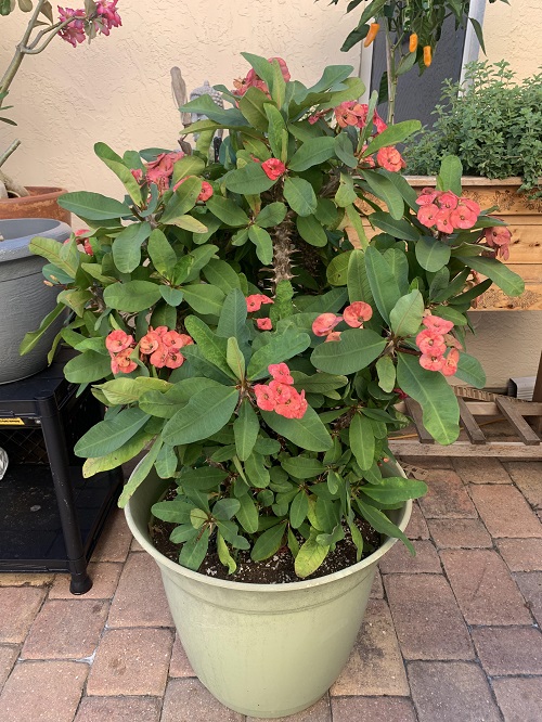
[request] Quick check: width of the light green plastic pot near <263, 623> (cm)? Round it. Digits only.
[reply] 39
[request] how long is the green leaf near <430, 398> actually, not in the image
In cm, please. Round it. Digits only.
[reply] 12
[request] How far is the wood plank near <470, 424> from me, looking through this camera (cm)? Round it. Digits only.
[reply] 196
